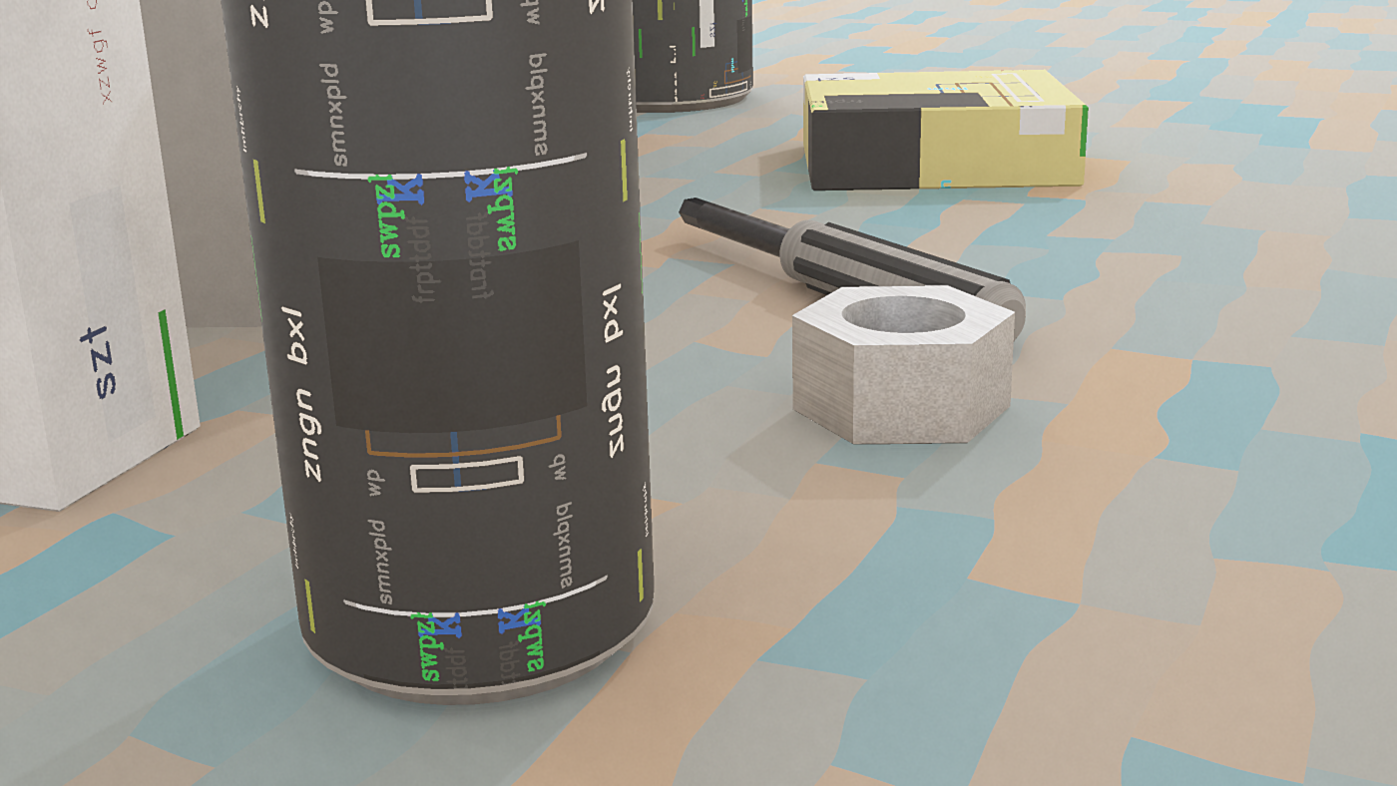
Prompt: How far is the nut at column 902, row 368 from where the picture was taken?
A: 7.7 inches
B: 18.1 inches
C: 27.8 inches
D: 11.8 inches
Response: D: 11.8 inches

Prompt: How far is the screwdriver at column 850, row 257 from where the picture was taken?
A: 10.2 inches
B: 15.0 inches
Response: B: 15.0 inches

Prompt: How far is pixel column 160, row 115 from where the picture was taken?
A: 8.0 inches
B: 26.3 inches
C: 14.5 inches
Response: C: 14.5 inches

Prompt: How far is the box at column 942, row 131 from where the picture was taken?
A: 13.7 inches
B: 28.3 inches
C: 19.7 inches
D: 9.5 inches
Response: C: 19.7 inches

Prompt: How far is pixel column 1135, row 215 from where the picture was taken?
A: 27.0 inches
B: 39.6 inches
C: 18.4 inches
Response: C: 18.4 inches

